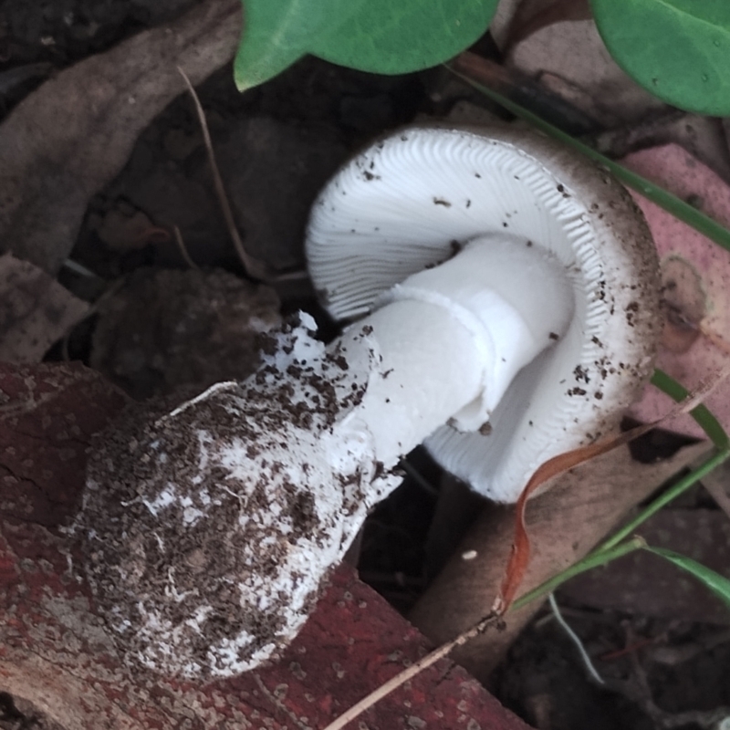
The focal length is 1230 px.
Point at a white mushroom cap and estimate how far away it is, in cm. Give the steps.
Location: (531, 209)
Opposite edges: (380, 140), (621, 414)
Size in pixels = √((621 − 380)² + (414 − 140)²) = 365 px
True size ≈ 5.4 cm
Distance from the camera = focal length × true size / size in pixels = 1230 × 5.4 / 365 = 18.2 cm
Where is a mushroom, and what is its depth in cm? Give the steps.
Location: (413, 369)
Opposite edges: (108, 620), (614, 182)
Size in pixels = √((614 − 108)² + (620 − 182)²) = 669 px
True size ≈ 9.5 cm
Distance from the camera = focal length × true size / size in pixels = 1230 × 9.5 / 669 = 17.5 cm
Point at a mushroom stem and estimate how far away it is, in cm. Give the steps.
Location: (455, 341)
Opposite edges: (344, 427), (554, 257)
Size in pixels = √((554 − 344)² + (427 − 257)²) = 270 px
True size ≈ 4.0 cm
Distance from the camera = focal length × true size / size in pixels = 1230 × 4.0 / 270 = 18.2 cm
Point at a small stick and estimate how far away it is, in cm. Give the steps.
Location: (223, 199)
Opposite edges: (179, 67), (254, 277)
Size in pixels = √((254 − 179)² + (277 − 67)²) = 223 px
True size ≈ 3.9 cm
Distance from the camera = focal length × true size / size in pixels = 1230 × 3.9 / 223 = 21.5 cm
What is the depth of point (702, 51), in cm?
16.5
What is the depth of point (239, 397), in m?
0.171
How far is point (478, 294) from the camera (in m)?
0.186
